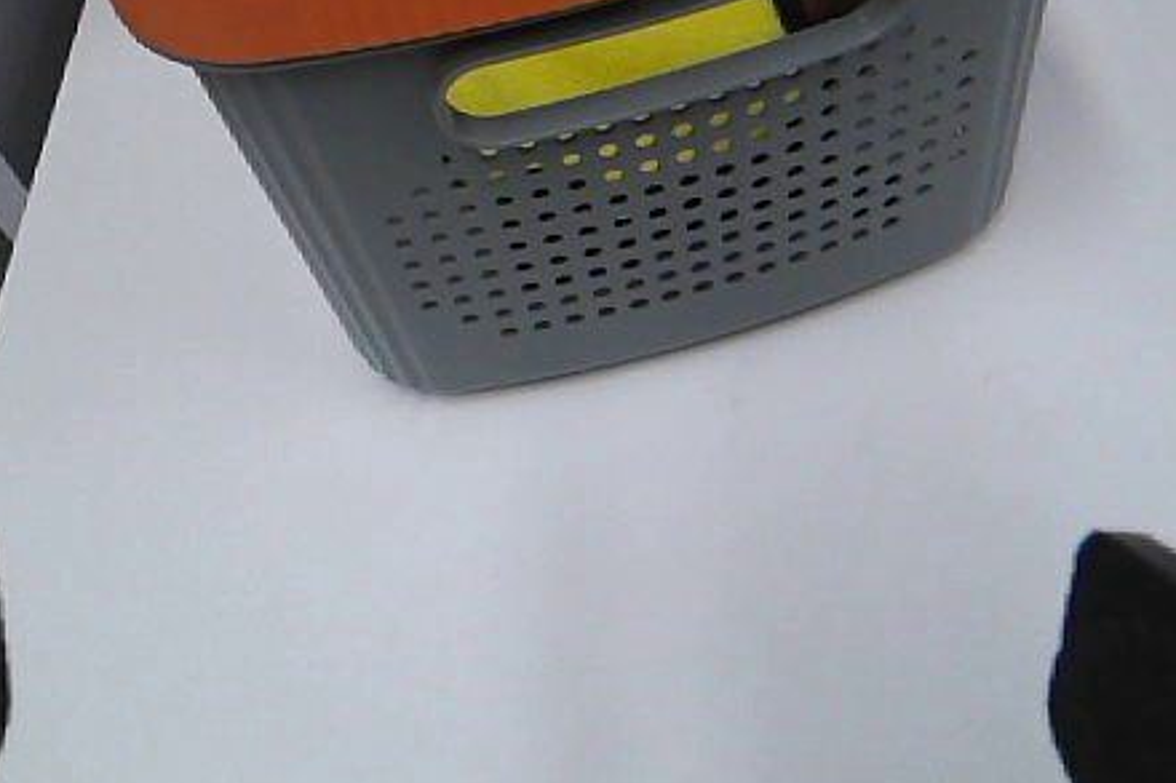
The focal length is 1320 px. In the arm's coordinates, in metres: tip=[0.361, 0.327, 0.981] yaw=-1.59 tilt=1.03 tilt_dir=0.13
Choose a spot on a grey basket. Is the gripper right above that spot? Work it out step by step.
Grey basket: pixel (624, 148)
Where the gripper would land: below the picture
Gap right in the picture ~ -0.009 m
Gap up in the picture ~ 0.190 m
Picture right, in the arm's axes = (cos(yaw), sin(yaw)) = (cos(-1.59), sin(-1.59)) = (-0.019, -1.000)
Picture up, in the arm's axes = (-sin(yaw), cos(yaw)) = (1.000, -0.019)
Move = gap right * picture right + gap up * picture up = -0.009 * (-0.019, -1.000) + 0.190 * (1.000, -0.019) = (0.190, 0.005) m
Target = tip + move = (0.361, 0.327) + (0.190, 0.005) = (0.551, 0.332) m
Length of the move = sqrt(0.190**2 + 0.005**2) = 0.190 m
Lined up (within 0.02 m)? 0.190 >= 0.02, so no
